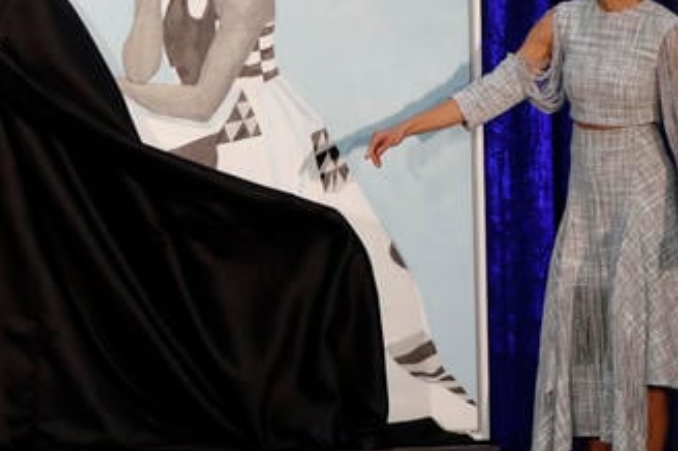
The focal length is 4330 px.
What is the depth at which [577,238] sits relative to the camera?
1164 cm

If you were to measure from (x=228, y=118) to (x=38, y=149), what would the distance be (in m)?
1.39

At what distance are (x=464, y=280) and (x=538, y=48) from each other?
3.15 ft

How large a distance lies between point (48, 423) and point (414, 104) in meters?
1.89

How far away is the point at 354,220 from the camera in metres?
12.6

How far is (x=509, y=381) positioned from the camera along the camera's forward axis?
1384 centimetres

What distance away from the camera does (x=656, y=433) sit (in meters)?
11.5

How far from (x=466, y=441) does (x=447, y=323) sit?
1.22 meters

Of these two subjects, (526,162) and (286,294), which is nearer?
(286,294)

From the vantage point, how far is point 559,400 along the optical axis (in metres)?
11.6

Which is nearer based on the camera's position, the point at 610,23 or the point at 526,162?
the point at 610,23

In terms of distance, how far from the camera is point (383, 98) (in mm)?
12604

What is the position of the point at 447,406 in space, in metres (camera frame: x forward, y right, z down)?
(12.50, 0.31, 0.52)

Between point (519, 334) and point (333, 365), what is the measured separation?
8.23 feet

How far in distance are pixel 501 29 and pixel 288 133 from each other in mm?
1347

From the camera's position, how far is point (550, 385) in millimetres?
11634

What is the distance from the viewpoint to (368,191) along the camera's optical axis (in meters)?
12.6

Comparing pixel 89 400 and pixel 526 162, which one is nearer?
pixel 89 400

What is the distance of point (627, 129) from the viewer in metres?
11.5

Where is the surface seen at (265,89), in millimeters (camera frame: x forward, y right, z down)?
(12588, -214, -394)

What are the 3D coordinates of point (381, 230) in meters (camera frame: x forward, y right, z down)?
(12.61, 0.12, 0.02)
